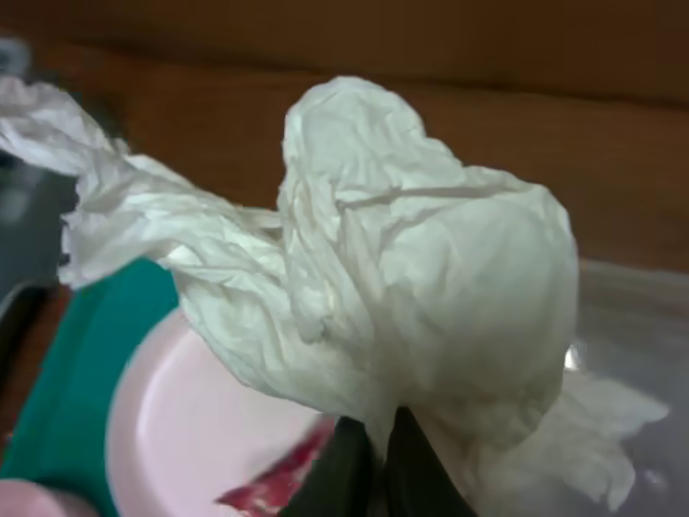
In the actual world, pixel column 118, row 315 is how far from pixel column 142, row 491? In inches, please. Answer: They're about 5.3 in apart.
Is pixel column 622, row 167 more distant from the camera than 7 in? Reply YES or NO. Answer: YES.
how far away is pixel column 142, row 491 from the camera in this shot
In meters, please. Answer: It's 0.320 m away.
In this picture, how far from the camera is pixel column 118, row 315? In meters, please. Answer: 0.383 m.
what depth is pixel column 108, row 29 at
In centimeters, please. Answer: 45.8 cm from the camera.
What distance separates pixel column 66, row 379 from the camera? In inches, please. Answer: Pixel column 66, row 379 sits about 14.7 in away.
